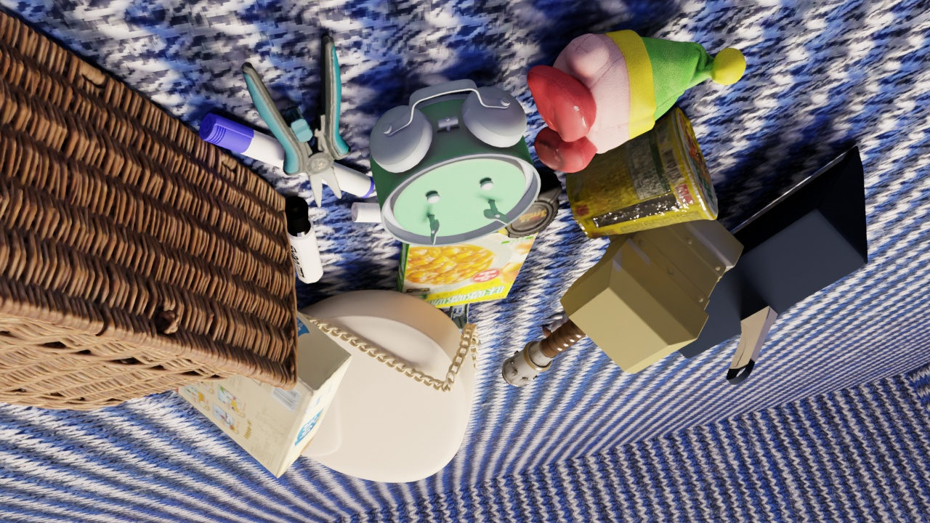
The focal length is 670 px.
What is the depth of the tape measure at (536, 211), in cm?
61.2
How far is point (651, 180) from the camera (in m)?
0.53
